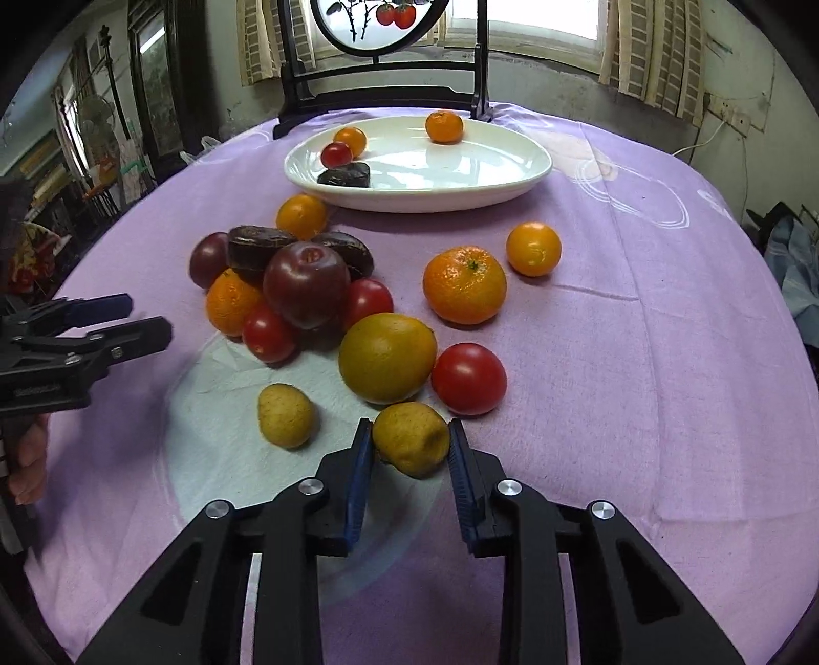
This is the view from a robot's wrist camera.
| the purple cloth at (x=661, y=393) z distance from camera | 5.1 inches |
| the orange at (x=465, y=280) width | 1.6 inches |
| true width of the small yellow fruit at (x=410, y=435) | 1.1 inches |
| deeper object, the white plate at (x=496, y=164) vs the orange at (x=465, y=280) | the white plate |
